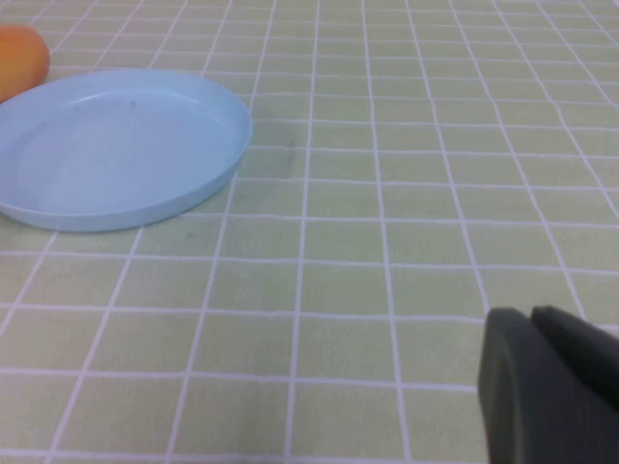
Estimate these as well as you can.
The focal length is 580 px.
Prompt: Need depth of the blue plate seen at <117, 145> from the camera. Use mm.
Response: 430 millimeters.

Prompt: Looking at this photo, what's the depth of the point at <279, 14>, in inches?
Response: 25.6 inches.

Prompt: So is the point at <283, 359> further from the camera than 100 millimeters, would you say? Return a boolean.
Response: True

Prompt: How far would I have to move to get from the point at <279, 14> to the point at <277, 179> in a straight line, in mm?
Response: 320 millimeters.

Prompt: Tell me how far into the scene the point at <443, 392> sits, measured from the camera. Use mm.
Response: 276 millimeters.

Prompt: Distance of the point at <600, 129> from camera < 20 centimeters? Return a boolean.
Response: False

